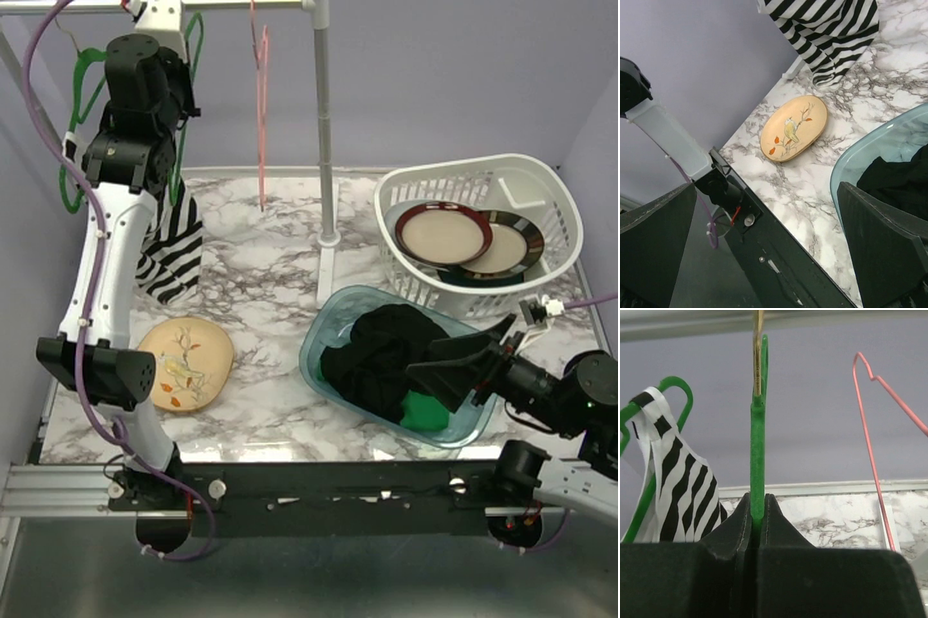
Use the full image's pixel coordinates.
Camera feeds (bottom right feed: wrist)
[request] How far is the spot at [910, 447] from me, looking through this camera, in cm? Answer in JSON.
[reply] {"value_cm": 56.0}
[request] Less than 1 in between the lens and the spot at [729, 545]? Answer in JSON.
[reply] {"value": false}
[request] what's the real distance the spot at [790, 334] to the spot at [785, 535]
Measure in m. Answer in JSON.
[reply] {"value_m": 0.339}
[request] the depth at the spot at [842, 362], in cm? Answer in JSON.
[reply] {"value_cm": 39.1}
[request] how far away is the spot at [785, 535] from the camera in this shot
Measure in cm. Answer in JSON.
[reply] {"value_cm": 8.4}
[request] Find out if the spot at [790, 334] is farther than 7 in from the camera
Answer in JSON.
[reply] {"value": true}
